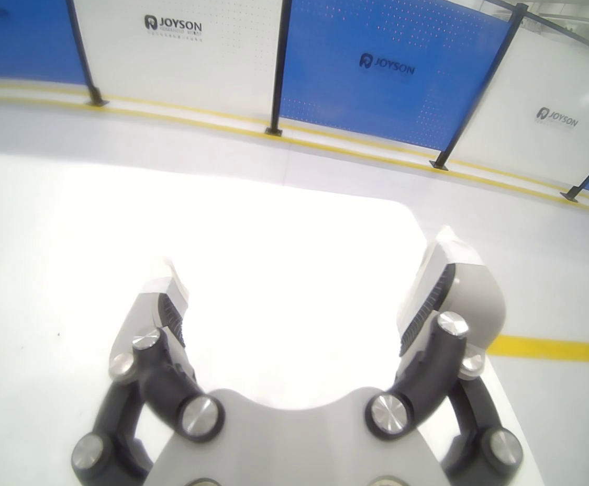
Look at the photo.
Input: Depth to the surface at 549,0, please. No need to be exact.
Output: 1.5 metres
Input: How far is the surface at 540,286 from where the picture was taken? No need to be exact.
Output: 1.3 metres
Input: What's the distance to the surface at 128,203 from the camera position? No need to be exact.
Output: 0.3 metres
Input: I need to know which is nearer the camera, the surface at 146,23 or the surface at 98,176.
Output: The surface at 98,176
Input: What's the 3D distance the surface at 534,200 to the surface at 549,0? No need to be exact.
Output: 1.5 metres
